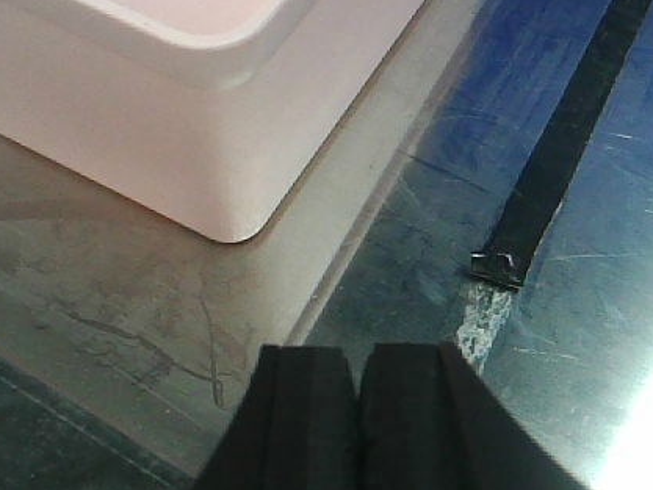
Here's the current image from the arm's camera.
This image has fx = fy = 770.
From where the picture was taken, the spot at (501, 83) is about 0.306 m away.
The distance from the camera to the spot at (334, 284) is 0.255 m.
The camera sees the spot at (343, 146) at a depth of 0.285 m.
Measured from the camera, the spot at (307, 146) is 0.265 m away.
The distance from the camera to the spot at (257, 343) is 0.243 m.
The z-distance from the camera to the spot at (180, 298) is 0.249 m.
